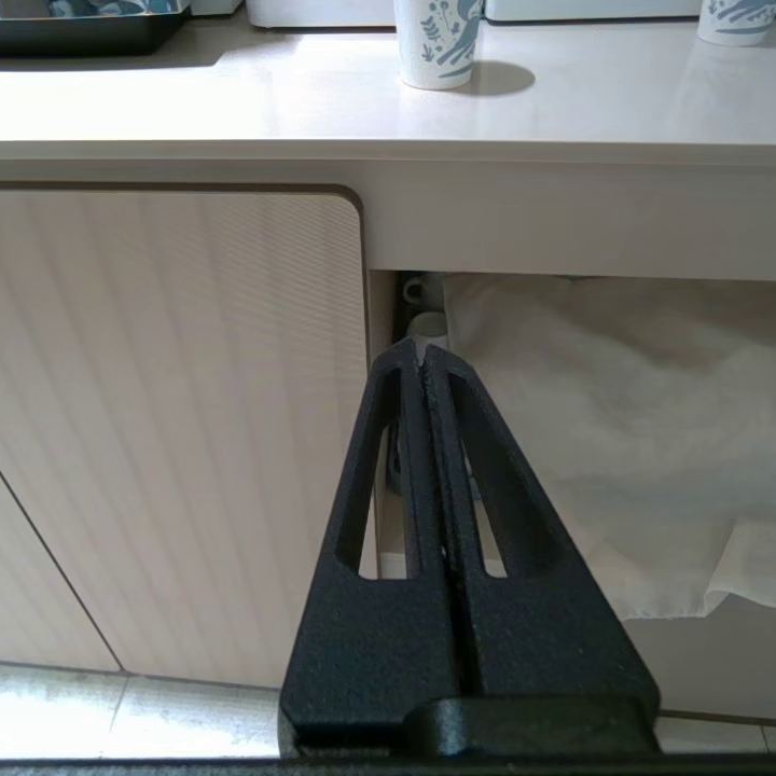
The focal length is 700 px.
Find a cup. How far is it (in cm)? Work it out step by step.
Location: (424, 44)
Endpoints: (398, 44), (474, 44)
Size in the image = 474 - 398 = 76 px
Real size: about 5.5 cm
Distance = focal length * real size / size in the image = 700 * 5.5 / 76 = 50.7 cm
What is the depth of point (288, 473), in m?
0.700
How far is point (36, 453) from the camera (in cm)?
72.4
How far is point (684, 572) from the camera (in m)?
0.777
